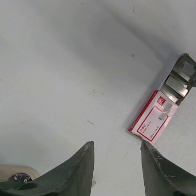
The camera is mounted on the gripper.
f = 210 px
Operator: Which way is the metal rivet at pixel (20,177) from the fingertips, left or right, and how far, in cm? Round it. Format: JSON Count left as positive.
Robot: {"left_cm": 11}
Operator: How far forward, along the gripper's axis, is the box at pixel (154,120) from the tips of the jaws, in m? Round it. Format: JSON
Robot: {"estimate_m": 0.08}
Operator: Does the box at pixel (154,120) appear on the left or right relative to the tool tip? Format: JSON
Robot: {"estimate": "right"}
